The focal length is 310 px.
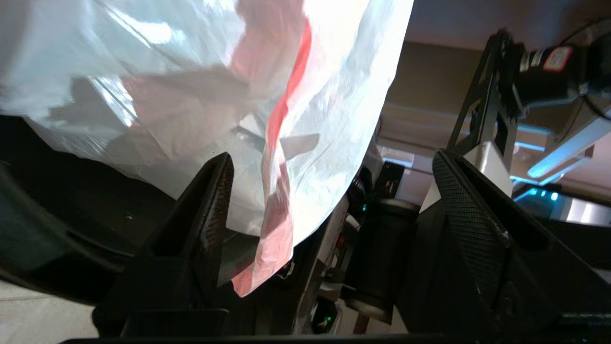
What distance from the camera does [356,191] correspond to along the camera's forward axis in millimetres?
526

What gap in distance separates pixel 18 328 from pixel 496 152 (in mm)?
590

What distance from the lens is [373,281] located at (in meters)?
0.410

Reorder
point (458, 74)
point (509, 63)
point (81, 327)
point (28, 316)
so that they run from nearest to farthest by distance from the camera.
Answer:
1. point (28, 316)
2. point (81, 327)
3. point (509, 63)
4. point (458, 74)

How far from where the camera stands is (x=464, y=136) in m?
0.427

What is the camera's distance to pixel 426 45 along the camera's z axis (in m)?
1.214

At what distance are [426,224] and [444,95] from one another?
92.8cm

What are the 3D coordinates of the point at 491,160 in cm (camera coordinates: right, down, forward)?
(23.8, -2.0, 39.3)

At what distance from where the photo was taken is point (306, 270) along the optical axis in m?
0.379

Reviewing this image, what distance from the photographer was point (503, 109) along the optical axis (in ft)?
1.486

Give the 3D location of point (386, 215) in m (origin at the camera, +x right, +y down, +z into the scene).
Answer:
(0.119, 0.057, 0.449)

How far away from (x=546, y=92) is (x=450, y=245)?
0.889 feet

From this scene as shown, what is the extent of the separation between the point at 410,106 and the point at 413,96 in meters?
0.039

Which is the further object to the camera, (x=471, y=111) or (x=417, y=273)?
(x=471, y=111)

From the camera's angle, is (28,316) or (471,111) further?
(471,111)

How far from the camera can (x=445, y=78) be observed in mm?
1164

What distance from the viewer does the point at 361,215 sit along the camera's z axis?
0.510 m

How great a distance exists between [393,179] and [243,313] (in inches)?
16.46

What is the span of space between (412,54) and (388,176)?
0.792m

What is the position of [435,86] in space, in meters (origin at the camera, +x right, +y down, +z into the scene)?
(0.500, -0.343, 1.179)

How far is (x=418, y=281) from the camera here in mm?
374

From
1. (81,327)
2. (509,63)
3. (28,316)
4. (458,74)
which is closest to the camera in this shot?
(28,316)

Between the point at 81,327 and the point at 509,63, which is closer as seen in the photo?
the point at 81,327
